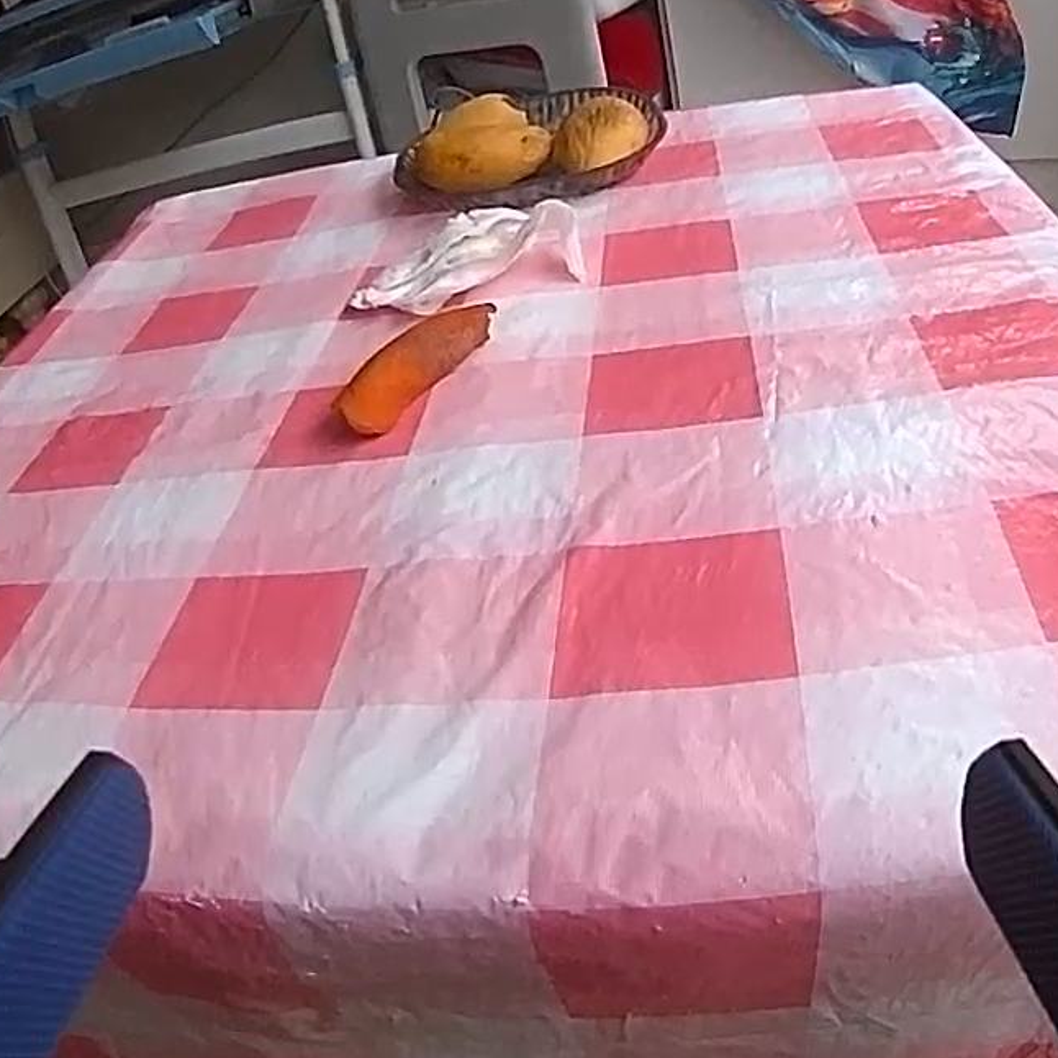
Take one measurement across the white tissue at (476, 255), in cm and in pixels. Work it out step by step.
Physical size ≈ 9.4 cm
Edges: (369, 280), (577, 233)
Size in pixels = sqrt((577 - 369)^2 + (280 - 233)^2) = 213 px
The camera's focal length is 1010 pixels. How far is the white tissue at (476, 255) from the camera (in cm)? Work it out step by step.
Distance from the camera = focal length * physical size / size in pixels = 1010 * 9.4 / 213 = 44.6 cm
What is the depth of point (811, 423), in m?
0.289
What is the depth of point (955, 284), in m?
0.343
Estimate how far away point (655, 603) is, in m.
0.241
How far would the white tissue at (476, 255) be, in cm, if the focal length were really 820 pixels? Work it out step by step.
Distance from the camera = focal length * physical size / size in pixels = 820 * 9.4 / 213 = 36.2 cm
